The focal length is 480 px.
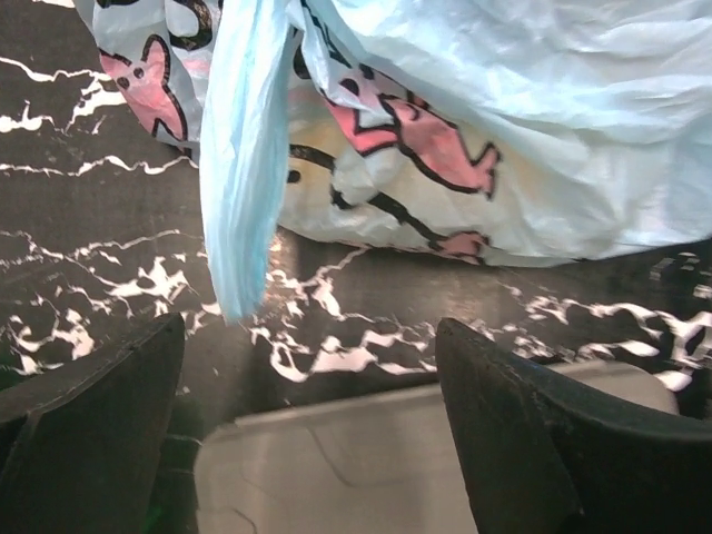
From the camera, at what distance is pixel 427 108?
0.431 feet

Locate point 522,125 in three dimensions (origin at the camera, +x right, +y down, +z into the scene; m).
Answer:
(0.044, -0.037, 0.131)

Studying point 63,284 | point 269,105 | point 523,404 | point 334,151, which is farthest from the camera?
point 63,284

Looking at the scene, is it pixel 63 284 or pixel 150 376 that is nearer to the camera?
pixel 150 376

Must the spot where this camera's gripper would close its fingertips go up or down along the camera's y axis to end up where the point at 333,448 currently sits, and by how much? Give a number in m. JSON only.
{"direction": "down", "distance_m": 0.054}

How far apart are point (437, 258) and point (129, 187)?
16.2 centimetres

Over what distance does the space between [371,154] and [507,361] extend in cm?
7.2

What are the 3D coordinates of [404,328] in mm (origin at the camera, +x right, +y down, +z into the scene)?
(24, 31, 242)

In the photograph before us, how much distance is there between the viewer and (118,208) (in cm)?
23.9

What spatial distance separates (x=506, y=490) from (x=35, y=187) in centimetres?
25.7

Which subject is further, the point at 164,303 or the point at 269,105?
the point at 164,303

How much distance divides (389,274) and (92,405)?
0.172 m

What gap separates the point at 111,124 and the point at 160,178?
4.0 cm

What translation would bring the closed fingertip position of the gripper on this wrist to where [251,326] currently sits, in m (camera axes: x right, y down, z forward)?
(-0.037, 0.011, 0.090)

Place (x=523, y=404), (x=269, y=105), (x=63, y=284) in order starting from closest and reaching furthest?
(x=523, y=404) < (x=269, y=105) < (x=63, y=284)

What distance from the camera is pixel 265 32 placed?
11.1 centimetres

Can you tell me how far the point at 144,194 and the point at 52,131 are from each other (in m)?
0.060

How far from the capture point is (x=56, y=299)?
0.235m

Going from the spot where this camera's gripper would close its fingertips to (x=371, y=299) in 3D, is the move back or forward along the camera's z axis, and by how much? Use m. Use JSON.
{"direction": "forward", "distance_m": 0.094}

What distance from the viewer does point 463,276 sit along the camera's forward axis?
0.245m

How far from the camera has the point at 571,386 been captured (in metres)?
0.095

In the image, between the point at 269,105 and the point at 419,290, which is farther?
the point at 419,290

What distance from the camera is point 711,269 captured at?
252 mm

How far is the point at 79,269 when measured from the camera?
236 mm

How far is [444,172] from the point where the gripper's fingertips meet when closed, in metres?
0.064

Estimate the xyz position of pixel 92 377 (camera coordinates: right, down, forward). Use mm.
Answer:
(-51, 22, 89)

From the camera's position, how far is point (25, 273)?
0.235m
